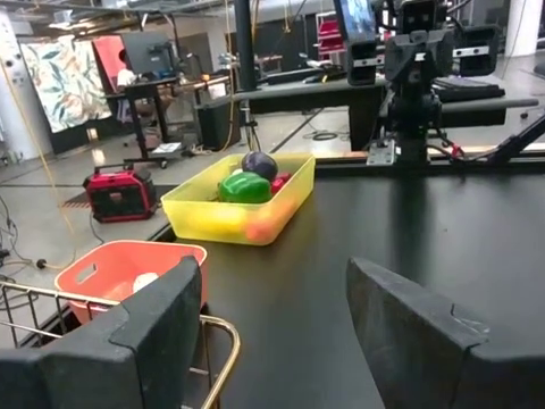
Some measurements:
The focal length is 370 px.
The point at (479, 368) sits 6 cm from the camera.
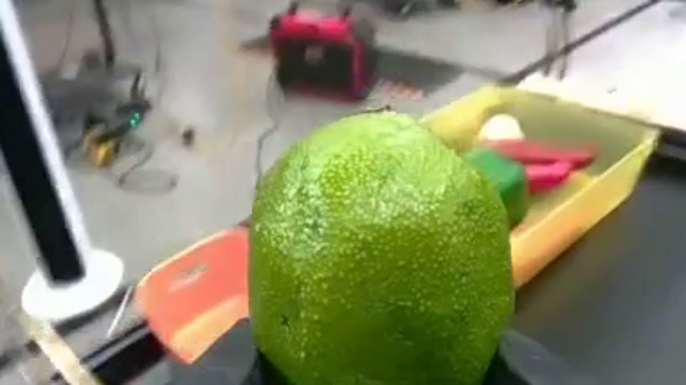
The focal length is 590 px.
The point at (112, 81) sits 321 cm from the camera.
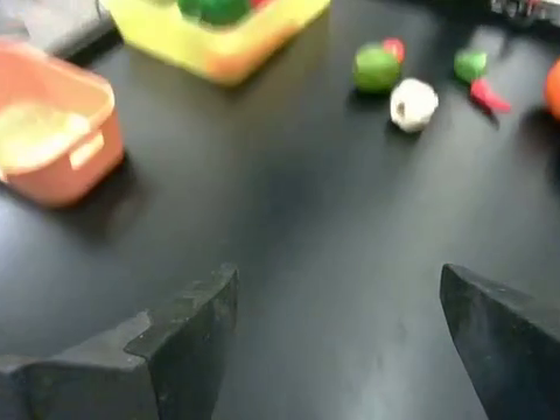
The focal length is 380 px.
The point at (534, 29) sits 48 cm from the camera.
